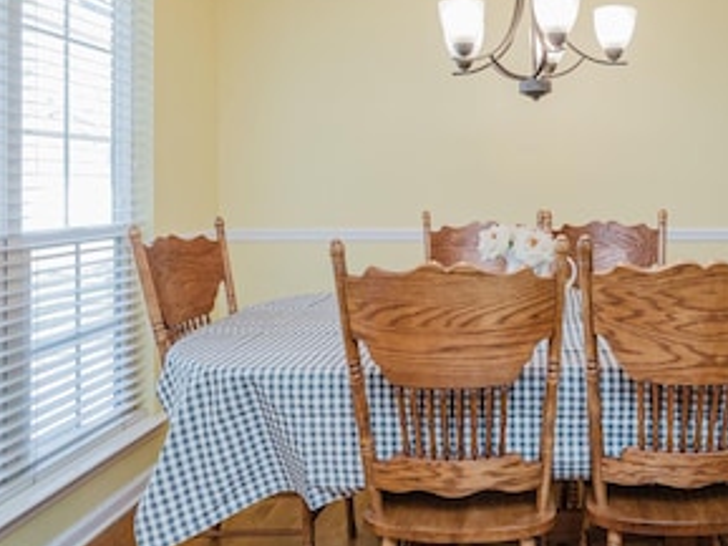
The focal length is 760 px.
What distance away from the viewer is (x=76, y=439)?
284 cm

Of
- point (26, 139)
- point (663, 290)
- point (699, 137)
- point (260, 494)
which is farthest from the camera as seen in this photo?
point (699, 137)

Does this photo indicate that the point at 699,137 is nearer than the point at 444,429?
No

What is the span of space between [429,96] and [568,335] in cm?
192

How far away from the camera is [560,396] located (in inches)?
64.3

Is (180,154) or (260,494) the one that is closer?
(260,494)

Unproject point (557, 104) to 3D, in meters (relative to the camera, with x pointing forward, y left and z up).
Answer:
(3.39, -0.90, 0.79)

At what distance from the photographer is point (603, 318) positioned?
142 centimetres

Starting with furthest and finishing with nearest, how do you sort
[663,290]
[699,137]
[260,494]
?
[699,137]
[260,494]
[663,290]

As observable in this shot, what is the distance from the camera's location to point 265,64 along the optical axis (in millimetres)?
3683

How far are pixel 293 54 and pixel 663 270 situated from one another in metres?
2.66

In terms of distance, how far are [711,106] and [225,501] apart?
266 cm

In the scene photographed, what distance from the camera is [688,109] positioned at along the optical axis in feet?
10.7

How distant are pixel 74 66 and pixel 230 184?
1098 mm

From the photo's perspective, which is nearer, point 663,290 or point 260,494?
point 663,290

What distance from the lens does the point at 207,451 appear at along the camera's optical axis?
189 cm

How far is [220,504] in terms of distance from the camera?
1.92 m

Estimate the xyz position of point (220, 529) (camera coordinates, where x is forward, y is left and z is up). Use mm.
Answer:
(2637, 419, -802)

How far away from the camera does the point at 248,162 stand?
375 centimetres

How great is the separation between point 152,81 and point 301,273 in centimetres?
108

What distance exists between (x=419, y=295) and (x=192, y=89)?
238 cm

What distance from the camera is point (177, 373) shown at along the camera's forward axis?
191 cm

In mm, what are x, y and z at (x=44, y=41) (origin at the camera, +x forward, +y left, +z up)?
(2607, 962, 736)
